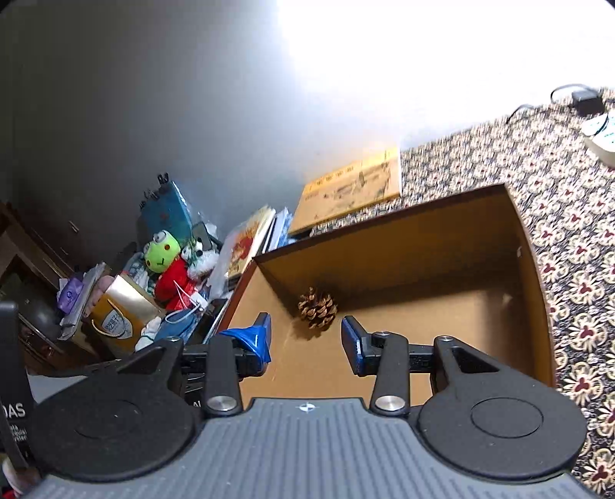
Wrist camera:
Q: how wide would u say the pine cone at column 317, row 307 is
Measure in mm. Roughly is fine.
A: approximately 51 mm
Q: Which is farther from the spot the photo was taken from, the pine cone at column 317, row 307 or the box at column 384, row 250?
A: the pine cone
